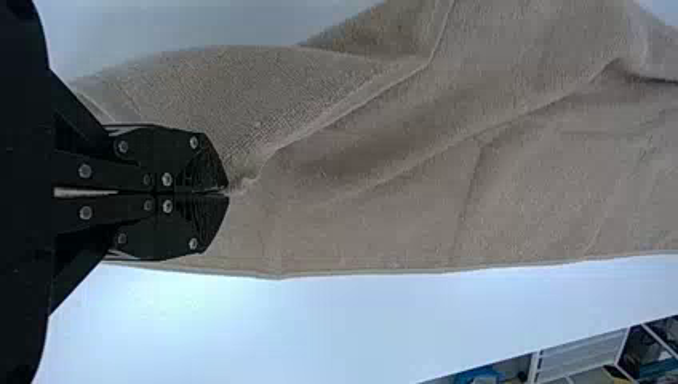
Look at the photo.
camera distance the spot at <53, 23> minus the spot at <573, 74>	-82 millimetres
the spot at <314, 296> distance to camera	375 millimetres
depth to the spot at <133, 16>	235 millimetres
